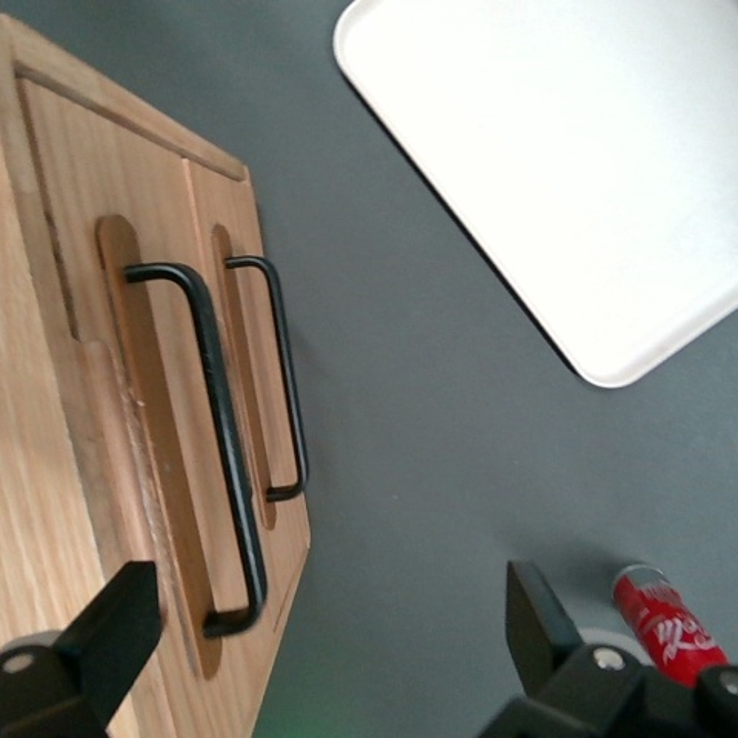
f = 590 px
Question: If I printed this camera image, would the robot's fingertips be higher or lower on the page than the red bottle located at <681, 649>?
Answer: Higher

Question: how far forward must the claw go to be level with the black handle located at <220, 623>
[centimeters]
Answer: Roughly 10.0 centimeters

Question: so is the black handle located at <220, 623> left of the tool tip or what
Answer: Yes

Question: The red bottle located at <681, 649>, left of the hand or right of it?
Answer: Right

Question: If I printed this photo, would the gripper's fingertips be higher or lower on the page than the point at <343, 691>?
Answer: Higher

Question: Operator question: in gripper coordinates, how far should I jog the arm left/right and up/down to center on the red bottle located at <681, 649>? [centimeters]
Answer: 24.7 centimeters right, 19.1 centimeters down

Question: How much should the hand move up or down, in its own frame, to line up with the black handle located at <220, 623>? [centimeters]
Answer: 7.4 centimeters down

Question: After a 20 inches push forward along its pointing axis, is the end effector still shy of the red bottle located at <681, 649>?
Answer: No

